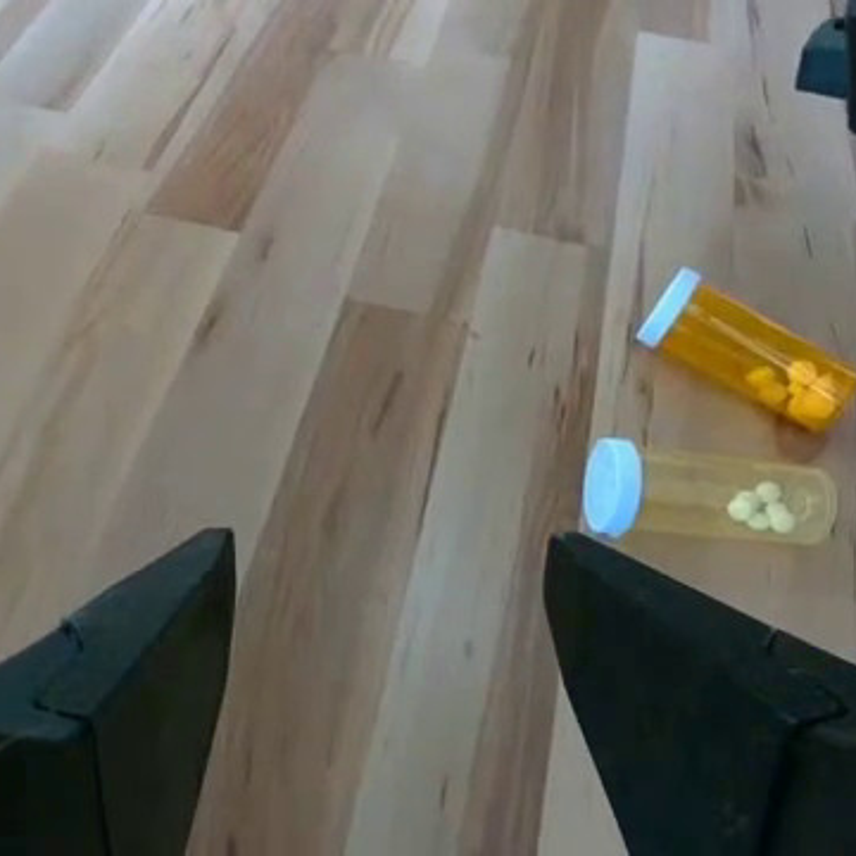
If I drew a straight line from the yellow bottle near (712, 498) to the orange bottle near (752, 364), how long would it be (mm)? A rough figure will do. Leave out the unit.
Answer:
47
